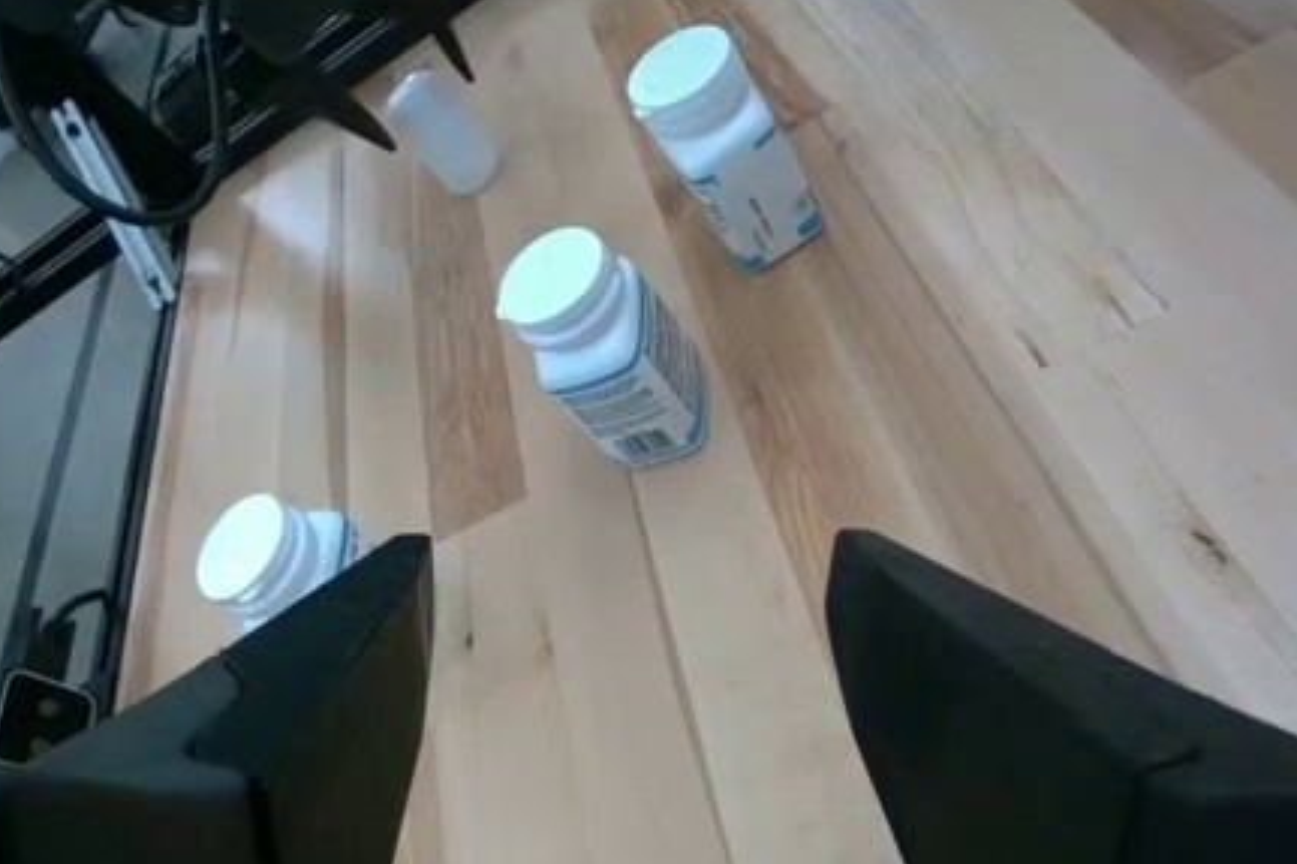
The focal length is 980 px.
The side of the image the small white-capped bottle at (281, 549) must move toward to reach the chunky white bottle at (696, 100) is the right.
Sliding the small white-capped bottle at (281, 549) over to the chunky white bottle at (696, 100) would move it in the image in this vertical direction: up.
